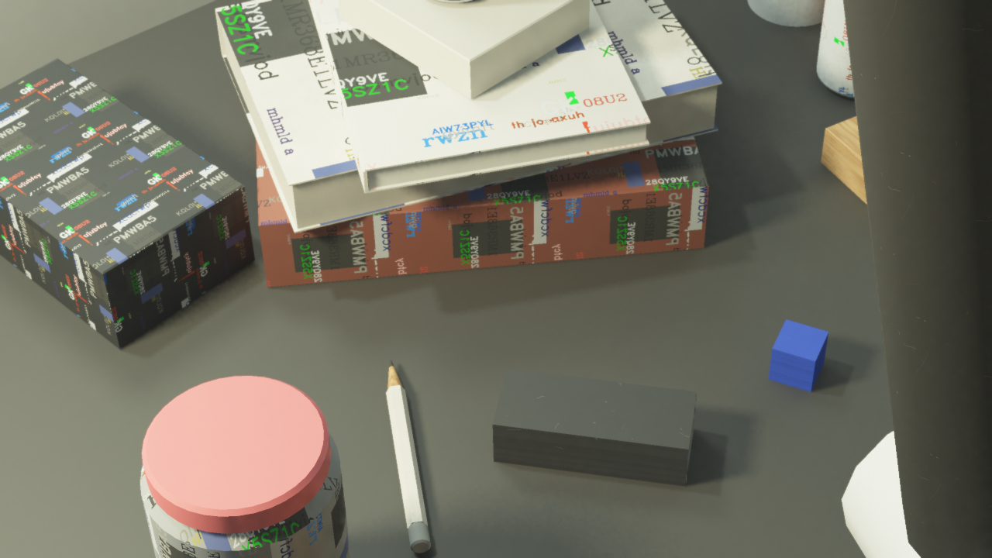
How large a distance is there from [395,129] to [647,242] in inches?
6.40

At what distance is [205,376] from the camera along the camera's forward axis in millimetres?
979

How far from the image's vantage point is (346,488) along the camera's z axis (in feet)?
3.023

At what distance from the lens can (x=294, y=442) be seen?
0.772 meters

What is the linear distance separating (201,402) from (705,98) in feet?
1.224

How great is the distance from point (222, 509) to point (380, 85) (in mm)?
324

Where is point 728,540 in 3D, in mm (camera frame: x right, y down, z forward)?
(113, 127, 894)

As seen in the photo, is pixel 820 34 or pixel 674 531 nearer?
pixel 674 531

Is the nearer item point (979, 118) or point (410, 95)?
point (979, 118)

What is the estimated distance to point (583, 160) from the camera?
1.027 metres

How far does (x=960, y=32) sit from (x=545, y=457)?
0.450 m

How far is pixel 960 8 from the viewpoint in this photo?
0.509m

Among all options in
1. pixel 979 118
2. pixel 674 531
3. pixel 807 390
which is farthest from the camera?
pixel 807 390

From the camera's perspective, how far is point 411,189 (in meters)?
0.998

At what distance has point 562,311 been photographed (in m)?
1.010

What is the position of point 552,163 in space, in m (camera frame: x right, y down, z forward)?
(0.032, -0.064, 1.021)

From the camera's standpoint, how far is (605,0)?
1.080 m
